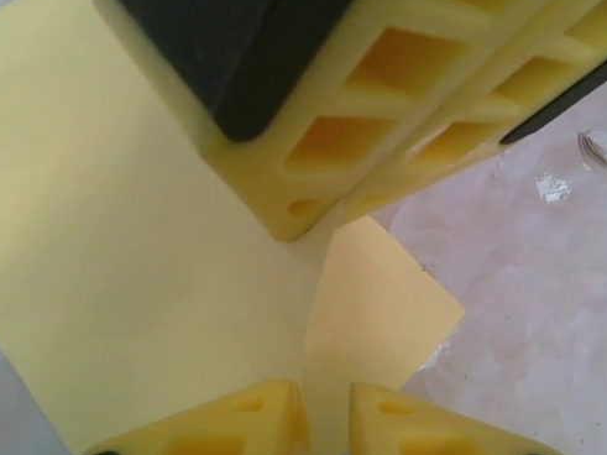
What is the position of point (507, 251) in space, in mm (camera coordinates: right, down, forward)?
(54, 6, 127)

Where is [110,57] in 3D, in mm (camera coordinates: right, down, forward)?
(-67, -59, 170)

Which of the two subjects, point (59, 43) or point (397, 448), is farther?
point (59, 43)

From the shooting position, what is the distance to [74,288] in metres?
0.141

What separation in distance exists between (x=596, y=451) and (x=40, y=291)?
15.1 centimetres

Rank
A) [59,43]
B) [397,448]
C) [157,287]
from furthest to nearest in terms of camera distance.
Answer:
1. [59,43]
2. [157,287]
3. [397,448]

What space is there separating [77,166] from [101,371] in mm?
65

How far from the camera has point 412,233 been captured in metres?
0.132

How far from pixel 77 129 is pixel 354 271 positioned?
4.05 inches

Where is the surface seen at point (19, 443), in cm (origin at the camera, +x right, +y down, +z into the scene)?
(-7.4, 5.6, 12.8)

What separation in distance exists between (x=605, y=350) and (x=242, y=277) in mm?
93

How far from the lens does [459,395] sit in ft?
0.381

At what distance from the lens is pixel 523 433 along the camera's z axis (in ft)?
0.365

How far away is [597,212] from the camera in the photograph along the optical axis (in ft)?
0.415

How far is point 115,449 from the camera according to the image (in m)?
0.067

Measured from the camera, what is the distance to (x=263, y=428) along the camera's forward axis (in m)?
0.073

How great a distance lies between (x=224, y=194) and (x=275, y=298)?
0.115 feet

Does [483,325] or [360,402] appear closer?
[360,402]

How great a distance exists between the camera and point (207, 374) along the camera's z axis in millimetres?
127

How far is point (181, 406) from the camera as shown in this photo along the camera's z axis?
125mm

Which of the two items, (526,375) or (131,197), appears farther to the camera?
(131,197)

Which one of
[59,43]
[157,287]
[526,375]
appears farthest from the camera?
[59,43]

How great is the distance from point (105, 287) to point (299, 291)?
5.6 centimetres
